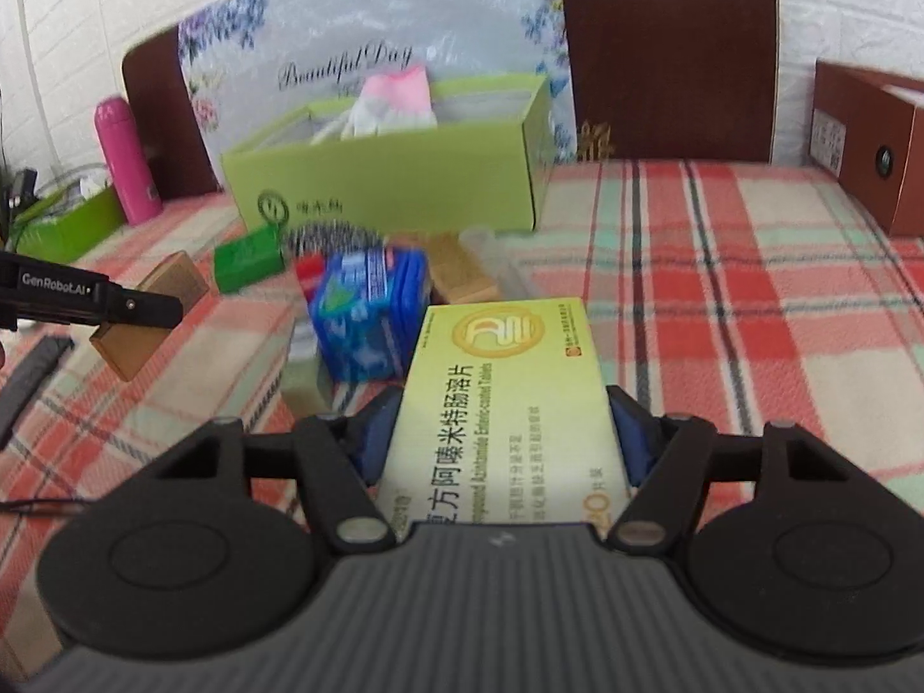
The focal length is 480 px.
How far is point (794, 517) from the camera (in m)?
0.052
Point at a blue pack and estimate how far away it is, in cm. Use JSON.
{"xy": [370, 304], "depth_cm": 22.4}
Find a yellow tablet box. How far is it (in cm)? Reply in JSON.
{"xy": [504, 434], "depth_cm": 11.4}
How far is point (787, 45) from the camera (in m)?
0.378
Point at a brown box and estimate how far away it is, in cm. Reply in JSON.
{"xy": [880, 148], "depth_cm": 28.1}
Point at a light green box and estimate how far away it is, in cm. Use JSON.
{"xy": [479, 168], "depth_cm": 32.9}
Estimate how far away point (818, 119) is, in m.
0.385
